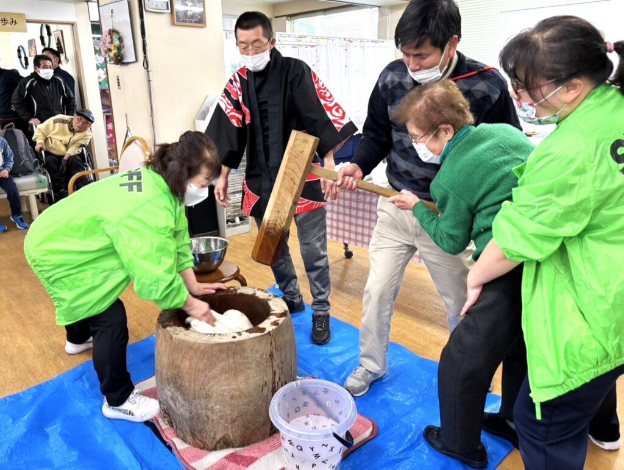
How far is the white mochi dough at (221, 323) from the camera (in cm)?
152.9
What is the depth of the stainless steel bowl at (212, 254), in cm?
207.8
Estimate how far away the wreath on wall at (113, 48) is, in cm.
346.5
